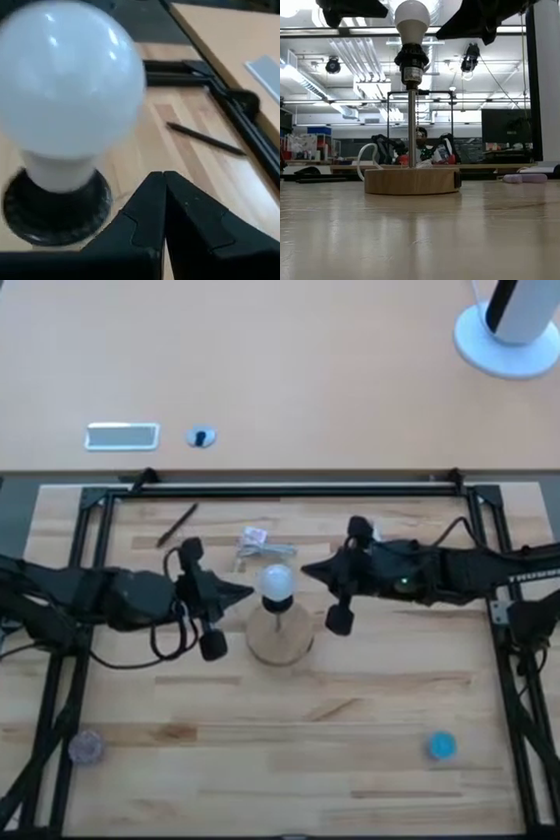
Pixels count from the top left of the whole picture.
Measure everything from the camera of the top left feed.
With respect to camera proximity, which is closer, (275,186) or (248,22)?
(275,186)

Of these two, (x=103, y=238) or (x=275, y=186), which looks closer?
(x=103, y=238)

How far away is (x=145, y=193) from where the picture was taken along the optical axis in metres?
0.086

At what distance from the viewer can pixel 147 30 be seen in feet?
8.484

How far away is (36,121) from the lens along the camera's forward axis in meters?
0.097

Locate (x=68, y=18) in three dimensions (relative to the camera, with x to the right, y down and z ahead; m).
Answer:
(-0.022, -0.038, 0.098)

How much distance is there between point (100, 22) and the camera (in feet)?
0.332

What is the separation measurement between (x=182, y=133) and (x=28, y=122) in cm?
44.7

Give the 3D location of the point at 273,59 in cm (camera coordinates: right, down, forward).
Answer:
(34.3, -20.7, 81.2)

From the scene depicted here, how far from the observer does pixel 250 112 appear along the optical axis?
24.00 inches

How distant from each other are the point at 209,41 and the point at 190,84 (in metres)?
0.238

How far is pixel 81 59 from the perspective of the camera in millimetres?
95

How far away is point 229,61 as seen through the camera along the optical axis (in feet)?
2.475

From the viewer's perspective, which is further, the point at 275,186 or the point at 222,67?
the point at 222,67

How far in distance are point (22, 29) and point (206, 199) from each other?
0.073 meters

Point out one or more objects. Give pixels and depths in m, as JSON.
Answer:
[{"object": "lightbulb", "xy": [65, 78], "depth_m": 0.094}]

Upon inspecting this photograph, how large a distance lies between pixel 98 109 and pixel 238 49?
0.793m

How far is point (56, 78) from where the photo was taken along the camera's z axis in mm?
94
